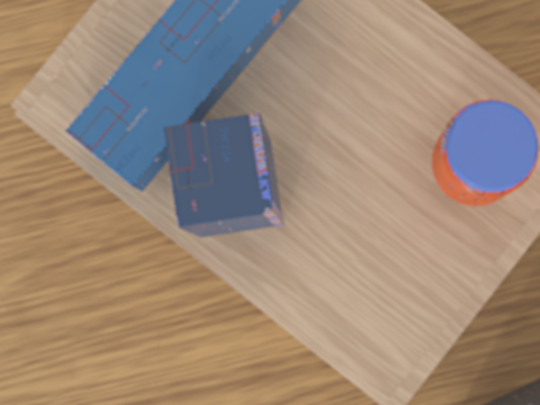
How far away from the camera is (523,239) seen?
127.3cm

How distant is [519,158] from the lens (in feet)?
3.71

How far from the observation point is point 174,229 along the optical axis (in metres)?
1.28

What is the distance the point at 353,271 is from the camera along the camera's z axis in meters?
1.28

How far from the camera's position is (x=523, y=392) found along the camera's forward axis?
1.39 m

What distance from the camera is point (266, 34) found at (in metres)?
1.26

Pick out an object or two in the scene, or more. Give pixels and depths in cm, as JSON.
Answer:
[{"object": "jar", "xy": [486, 152], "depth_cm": 113.3}, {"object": "box", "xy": [189, 57], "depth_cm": 122.6}]
